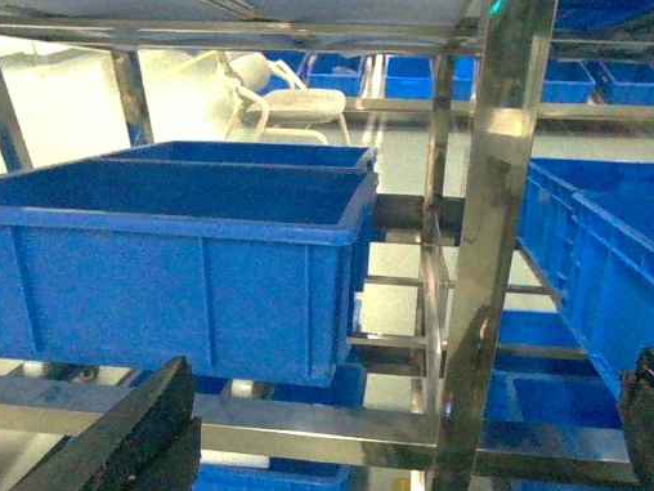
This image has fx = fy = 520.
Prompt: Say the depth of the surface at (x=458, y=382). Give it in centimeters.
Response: It's roughly 41.9 centimetres from the lens.

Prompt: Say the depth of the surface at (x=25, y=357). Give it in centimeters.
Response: It's roughly 57.5 centimetres from the lens.

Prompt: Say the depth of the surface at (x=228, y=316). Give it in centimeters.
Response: It's roughly 51.8 centimetres from the lens.

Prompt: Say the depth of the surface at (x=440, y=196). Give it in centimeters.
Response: It's roughly 113.3 centimetres from the lens.

